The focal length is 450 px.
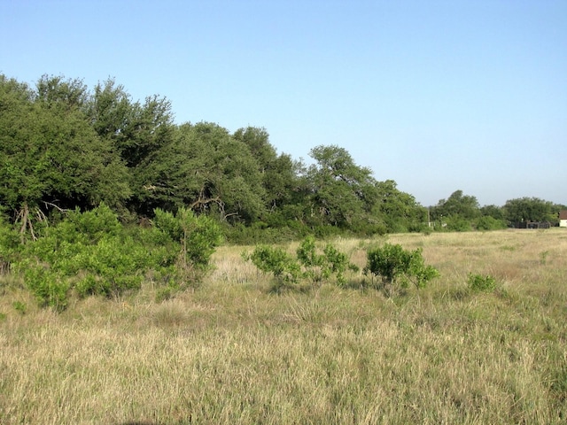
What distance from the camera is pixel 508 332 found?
6.15 meters

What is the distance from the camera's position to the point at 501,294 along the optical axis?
9.11m

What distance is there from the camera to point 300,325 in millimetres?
6836

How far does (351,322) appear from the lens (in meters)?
6.94

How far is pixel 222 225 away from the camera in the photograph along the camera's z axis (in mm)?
31828

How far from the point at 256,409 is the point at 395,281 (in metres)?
6.59

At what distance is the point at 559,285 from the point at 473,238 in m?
26.8

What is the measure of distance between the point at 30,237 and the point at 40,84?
1143cm

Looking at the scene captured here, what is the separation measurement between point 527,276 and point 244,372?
9.98m

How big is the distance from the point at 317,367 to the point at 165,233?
613 cm

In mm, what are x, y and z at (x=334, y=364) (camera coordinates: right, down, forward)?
(552, 1646, 4844)

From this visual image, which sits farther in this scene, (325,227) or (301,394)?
(325,227)

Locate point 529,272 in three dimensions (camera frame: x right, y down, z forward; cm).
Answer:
(694, 169, 1262)

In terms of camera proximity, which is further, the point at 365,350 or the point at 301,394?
the point at 365,350

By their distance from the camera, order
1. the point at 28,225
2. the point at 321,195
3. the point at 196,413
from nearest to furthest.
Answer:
1. the point at 196,413
2. the point at 28,225
3. the point at 321,195

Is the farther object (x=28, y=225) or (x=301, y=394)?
(x=28, y=225)

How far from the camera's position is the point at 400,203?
70.8 m

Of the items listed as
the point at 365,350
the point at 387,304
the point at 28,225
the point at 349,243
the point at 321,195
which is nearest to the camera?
the point at 365,350

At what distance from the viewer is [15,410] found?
3.78 m

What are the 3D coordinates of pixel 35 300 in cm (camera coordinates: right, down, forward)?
(-450, 160, 813)

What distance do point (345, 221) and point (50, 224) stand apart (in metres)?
27.7

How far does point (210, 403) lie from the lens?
13.0 ft

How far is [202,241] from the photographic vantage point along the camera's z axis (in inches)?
390
